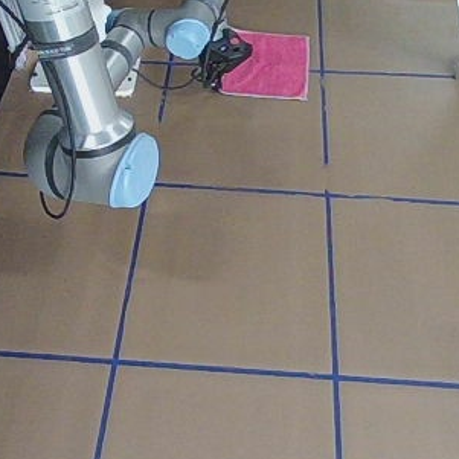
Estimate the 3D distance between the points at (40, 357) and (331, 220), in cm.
63.7
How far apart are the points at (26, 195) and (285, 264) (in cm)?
58.0
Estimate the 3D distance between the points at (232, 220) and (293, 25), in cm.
68.0
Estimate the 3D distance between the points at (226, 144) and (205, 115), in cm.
10.7
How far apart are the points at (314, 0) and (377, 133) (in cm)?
52.3
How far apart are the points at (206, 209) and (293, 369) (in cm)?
38.5
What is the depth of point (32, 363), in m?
1.019
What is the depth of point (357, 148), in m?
1.309
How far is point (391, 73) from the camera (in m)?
1.455
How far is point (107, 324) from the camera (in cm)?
106.0
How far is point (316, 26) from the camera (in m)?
1.565
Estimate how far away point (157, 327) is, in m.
1.060
